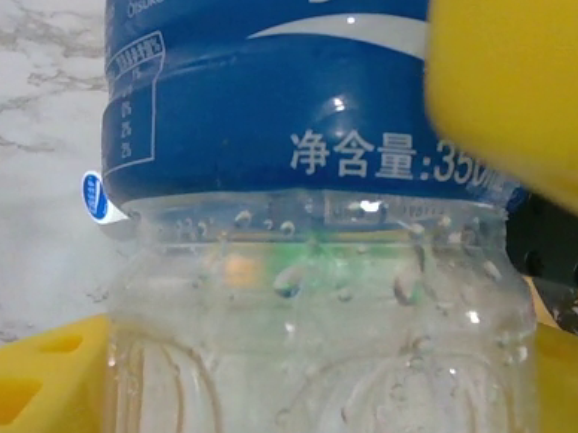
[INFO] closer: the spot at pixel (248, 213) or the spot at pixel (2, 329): spot at pixel (248, 213)
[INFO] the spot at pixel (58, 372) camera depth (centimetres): 7.6
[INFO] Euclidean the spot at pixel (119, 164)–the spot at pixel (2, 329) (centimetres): 23.9
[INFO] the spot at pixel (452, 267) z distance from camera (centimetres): 6.7
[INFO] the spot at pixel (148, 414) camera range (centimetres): 6.7
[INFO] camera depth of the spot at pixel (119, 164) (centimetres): 7.4
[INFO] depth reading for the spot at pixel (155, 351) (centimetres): 6.8
